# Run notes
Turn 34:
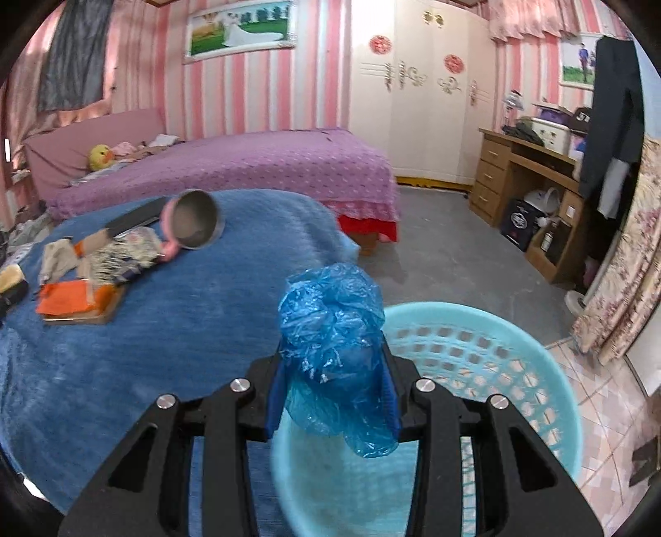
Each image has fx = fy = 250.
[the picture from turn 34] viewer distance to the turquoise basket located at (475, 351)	0.23 m
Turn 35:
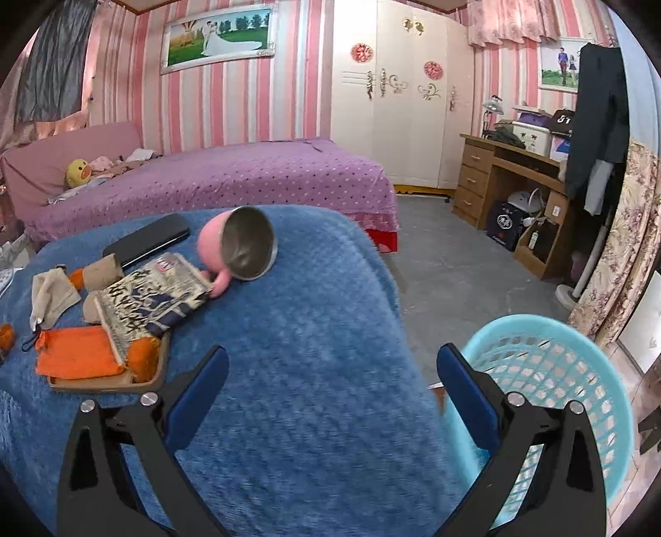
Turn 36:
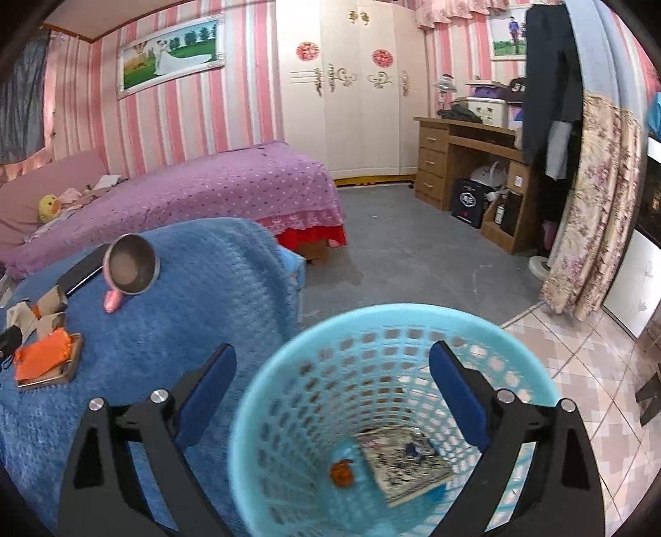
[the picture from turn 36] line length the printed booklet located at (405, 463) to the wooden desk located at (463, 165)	1.97 m
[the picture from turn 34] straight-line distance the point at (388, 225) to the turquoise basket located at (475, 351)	0.88 m
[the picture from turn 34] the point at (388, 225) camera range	1.06 m
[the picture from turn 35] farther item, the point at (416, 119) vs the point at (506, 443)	the point at (416, 119)
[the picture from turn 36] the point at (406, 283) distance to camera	1.09 m
